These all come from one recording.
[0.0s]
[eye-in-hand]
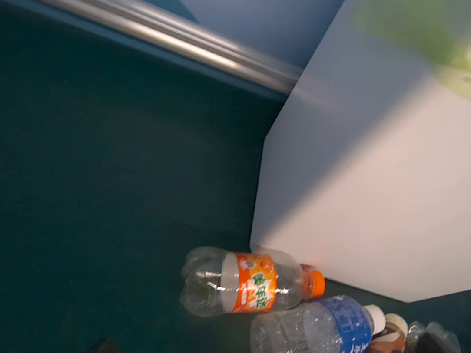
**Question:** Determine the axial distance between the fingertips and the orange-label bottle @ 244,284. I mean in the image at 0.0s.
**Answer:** 14.0 centimetres.

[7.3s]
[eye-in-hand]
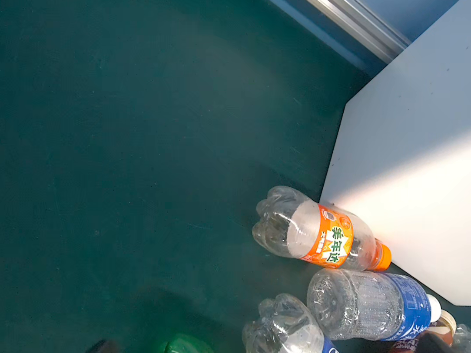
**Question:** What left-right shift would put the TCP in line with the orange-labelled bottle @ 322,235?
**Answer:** 5.4 centimetres to the right.

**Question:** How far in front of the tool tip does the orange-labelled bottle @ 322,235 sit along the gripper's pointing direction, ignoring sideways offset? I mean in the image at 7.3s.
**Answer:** 15.0 centimetres.

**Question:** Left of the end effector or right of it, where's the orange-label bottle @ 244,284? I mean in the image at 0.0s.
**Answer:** Left.

